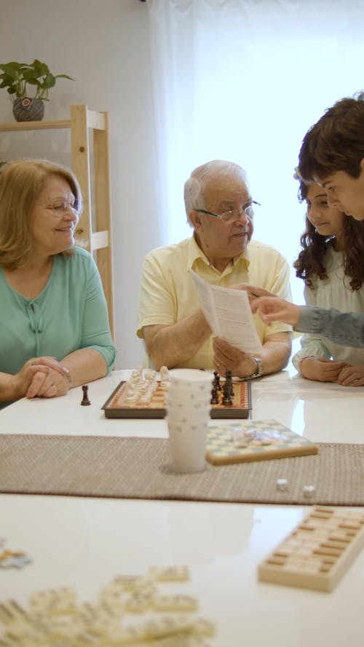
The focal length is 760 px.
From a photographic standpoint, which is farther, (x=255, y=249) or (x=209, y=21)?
(x=209, y=21)

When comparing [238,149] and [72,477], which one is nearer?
[72,477]

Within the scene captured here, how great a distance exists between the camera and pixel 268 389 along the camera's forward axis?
227cm

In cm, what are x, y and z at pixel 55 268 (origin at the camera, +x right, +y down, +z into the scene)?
(-45, -19, 267)

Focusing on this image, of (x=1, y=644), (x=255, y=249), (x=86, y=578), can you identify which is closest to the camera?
(x=1, y=644)

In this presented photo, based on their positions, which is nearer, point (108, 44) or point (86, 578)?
point (86, 578)

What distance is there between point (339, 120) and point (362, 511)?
46.1 inches

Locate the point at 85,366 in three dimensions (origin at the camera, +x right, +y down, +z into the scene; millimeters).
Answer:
(-311, 139, 2439)

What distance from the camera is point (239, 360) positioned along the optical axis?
7.73 feet

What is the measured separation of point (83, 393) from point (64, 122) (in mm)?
2314

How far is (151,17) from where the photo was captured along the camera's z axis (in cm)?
430

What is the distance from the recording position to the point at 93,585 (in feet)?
3.44

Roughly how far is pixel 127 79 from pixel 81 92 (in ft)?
0.97

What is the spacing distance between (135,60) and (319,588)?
3940 mm

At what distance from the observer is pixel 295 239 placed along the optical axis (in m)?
4.32

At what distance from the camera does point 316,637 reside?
92cm

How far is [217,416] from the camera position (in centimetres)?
194

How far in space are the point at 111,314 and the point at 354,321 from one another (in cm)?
247

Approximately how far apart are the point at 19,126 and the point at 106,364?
218cm

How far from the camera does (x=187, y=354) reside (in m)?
2.56

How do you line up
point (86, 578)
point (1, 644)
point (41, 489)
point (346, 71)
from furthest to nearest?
1. point (346, 71)
2. point (41, 489)
3. point (86, 578)
4. point (1, 644)

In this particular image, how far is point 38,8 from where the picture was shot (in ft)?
14.8

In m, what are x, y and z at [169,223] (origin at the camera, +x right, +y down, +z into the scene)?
(-0.07, -0.59, 4.46)
